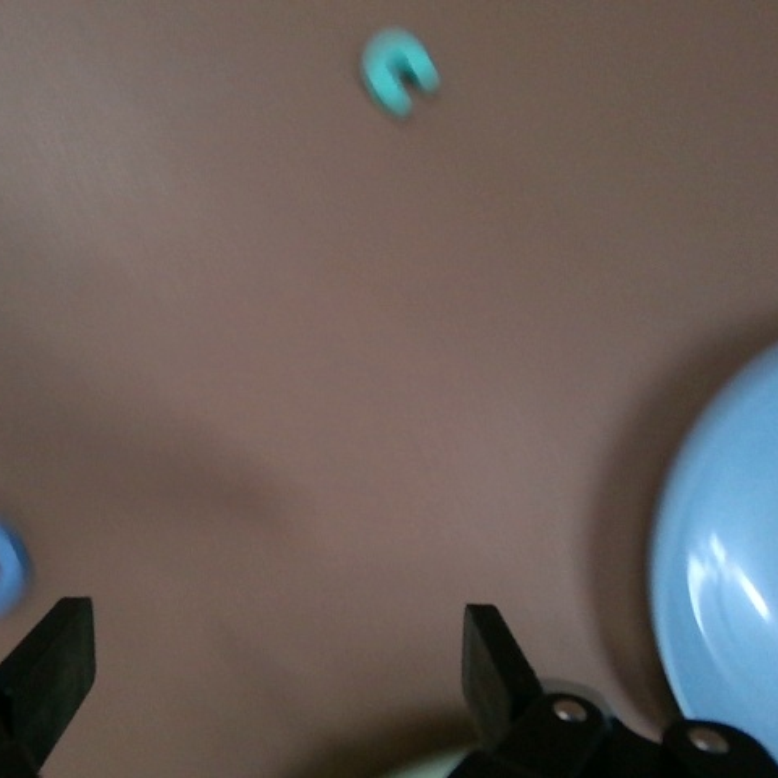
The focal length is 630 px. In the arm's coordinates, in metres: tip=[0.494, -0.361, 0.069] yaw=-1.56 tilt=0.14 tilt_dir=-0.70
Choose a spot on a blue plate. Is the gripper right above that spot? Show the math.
Blue plate: at (741, 576)
Going straight down, the gripper lands at: (275, 563)
Gap right in the picture ≈ 0.186 m
Gap up in the picture ≈ -0.012 m
Picture right, in the arm's axes = (cos(yaw), sin(yaw)) = (cos(-1.56), sin(-1.56)) = (0.011, -1.000)
Picture up, in the arm's axes = (-sin(yaw), cos(yaw)) = (1.000, 0.011)
Move = gap right × picture right + gap up × picture up = 0.186 × (0.011, -1.000) + (-0.012) × (1.000, 0.011) = (-0.010, -0.186) m
Goal = tip + move = (0.494, -0.361) + (-0.010, -0.186) = (0.484, -0.547) m
Length of the move = √((-0.010)² + (-0.186)²) = 0.186 m
Lined up (within 0.02 m)? 0.186 ≥ 0.02, so no
